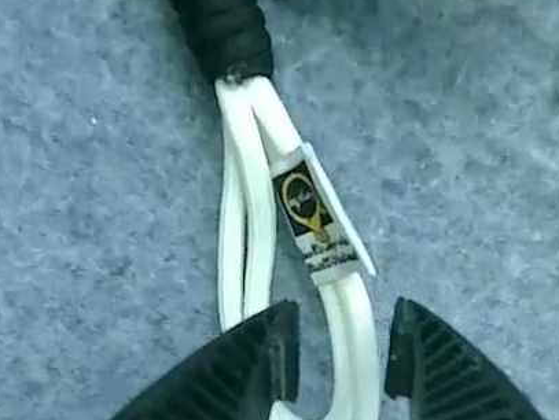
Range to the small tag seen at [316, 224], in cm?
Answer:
About 12.7 centimetres.
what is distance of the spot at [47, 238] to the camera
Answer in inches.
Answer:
5.9 inches from the camera.
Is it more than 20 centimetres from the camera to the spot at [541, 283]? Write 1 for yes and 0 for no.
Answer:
0
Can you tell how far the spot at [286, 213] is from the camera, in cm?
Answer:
Estimated at 13.0 centimetres.
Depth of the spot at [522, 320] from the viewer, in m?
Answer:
It's about 0.136 metres away.
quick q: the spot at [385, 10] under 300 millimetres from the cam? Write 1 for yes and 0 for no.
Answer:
1
